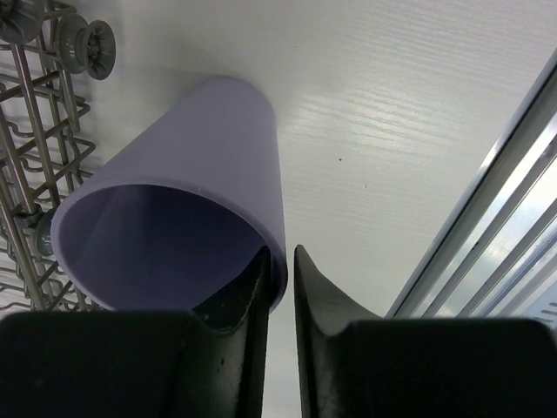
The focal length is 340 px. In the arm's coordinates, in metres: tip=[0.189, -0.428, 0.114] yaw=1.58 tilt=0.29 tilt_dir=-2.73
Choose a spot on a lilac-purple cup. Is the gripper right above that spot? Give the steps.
Lilac-purple cup: at (175, 217)
Where the gripper would land: (298, 151)
Offset right in the picture ≈ -0.059 m
Offset up in the picture ≈ -0.004 m
Picture right, in the arm's axes = (cos(yaw), sin(yaw)) = (cos(1.58), sin(1.58)) = (-0.009, 1.000)
Picture up, in the arm's axes = (-sin(yaw), cos(yaw)) = (-1.000, -0.009)
Move = offset right · picture right + offset up · picture up = -0.059 · (-0.009, 1.000) + (-0.004) · (-1.000, -0.009) = (0.005, -0.059) m
New position = tip + move = (0.189, -0.428) + (0.005, -0.059) = (0.194, -0.487) m
Distance to move = √(0.005² + (-0.059)²) = 0.059 m
Lined up (within 0.02 m)? 0.059 ≥ 0.02, so no
